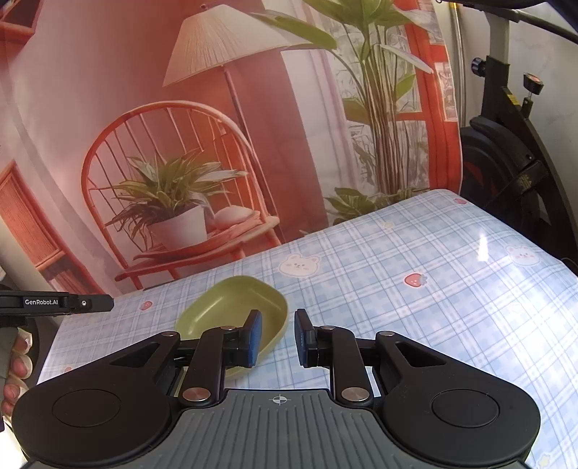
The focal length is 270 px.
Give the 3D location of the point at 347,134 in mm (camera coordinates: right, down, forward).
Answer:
(149, -247, 518)

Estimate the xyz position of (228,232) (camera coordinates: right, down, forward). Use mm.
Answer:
(-111, -44, 616)

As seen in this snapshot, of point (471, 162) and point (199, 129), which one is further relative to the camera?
point (471, 162)

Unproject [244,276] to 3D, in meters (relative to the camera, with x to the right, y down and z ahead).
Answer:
(-0.047, 0.034, 0.383)

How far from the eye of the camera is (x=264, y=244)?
0.65m

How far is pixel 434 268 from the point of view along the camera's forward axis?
0.32 m

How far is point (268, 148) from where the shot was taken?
517 mm

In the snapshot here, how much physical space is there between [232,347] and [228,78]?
19.16 inches

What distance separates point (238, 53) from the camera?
0.39 metres

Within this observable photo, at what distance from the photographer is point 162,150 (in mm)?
479

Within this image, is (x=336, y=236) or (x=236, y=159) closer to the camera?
(x=336, y=236)

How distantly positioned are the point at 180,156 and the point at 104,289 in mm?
451

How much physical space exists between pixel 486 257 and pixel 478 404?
354 millimetres

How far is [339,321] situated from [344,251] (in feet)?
0.42

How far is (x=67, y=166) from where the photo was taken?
0.44 meters

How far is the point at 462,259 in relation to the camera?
311mm

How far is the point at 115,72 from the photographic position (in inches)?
14.15

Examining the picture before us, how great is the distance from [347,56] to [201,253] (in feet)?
1.79

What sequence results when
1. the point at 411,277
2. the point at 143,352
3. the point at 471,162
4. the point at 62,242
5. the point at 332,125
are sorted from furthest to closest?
the point at 471,162
the point at 62,242
the point at 332,125
the point at 411,277
the point at 143,352

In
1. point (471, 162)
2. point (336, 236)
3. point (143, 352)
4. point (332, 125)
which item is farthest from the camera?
point (471, 162)

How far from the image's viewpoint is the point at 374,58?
41.2 centimetres

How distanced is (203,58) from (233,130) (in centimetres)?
16.0
